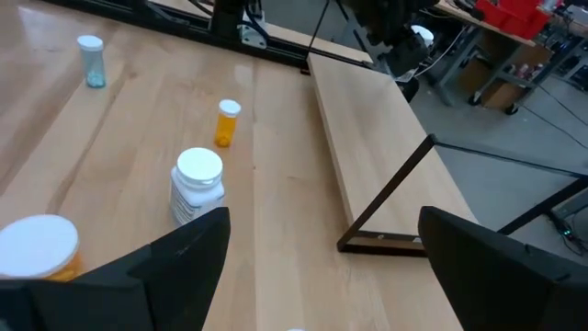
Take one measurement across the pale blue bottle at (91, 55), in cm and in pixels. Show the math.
Physical size ≈ 6.6 cm
Edges: (90, 35), (93, 88)
Apparent size = √((93 - 90)² + (88 - 35)²) = 53 px
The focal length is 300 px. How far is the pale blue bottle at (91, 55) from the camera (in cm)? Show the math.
Depth = focal length × physical size / apparent size = 300 × 6.6 / 53 = 37.4 cm
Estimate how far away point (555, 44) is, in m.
2.95
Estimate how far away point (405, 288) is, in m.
0.34
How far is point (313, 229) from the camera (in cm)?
35.7
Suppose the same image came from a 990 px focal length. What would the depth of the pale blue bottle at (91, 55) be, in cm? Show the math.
Depth = focal length × physical size / apparent size = 990 × 6.6 / 53 = 123.3 cm
